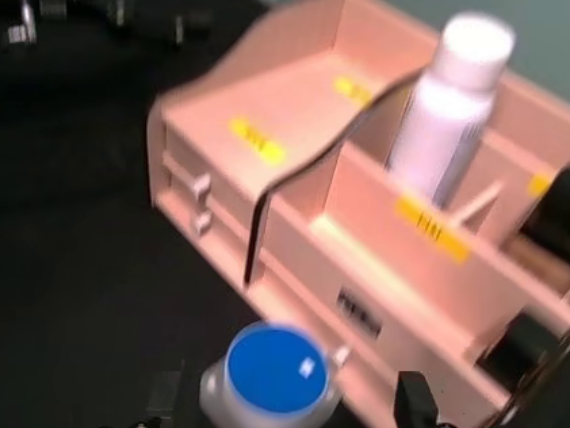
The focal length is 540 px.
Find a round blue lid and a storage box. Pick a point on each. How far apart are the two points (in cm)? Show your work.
Round blue lid: at (278, 374), depth ≈ 27.0 cm
Storage box: at (270, 148), depth ≈ 35.0 cm
Offset in the image plane ≈ 12.5 cm
Depth offset = 35.0 - 27.0 = 8.0 cm
Total distance = sqrt(offset in the image plane^2 + depth offset^2) = sqrt(12.5^2 + 8.0^2) = 14.8 cm
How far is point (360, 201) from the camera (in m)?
0.333
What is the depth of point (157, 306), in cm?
35.4
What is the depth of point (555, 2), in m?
0.442
